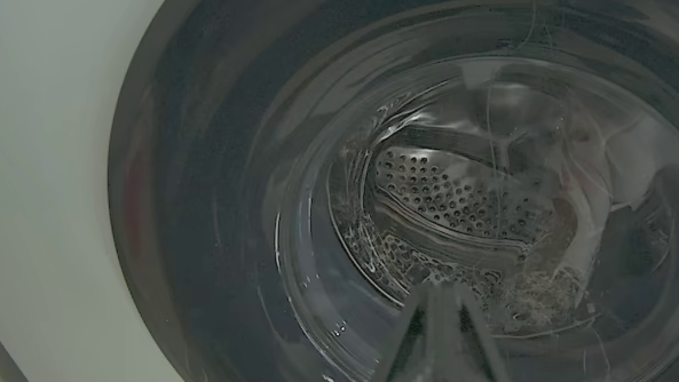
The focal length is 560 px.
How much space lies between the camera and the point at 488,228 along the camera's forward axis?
1.316ft

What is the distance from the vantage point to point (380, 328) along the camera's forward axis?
43.4 cm

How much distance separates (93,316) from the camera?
1.542 ft

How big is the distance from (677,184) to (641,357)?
0.137 meters

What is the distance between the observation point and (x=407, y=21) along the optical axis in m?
0.292

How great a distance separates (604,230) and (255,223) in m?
0.236

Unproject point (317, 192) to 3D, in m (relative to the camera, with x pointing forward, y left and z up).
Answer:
(0.382, 0.014, -0.002)

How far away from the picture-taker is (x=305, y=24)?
0.294 m

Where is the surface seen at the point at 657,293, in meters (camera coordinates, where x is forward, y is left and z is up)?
(0.356, -0.220, -0.070)

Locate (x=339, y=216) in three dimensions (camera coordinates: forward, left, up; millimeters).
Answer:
(399, -1, -19)

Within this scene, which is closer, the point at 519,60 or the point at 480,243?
the point at 519,60

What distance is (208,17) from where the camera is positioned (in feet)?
0.960

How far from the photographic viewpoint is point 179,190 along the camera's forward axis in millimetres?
350

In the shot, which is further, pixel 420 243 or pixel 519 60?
pixel 420 243

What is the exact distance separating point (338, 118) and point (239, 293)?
0.453 feet

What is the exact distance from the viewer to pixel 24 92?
0.374 metres

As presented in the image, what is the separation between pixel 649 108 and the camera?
288 mm

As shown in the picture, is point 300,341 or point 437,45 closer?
point 437,45

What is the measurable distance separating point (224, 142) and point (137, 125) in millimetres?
45

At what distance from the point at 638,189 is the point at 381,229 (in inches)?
7.06

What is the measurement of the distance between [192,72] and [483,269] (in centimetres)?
24.4
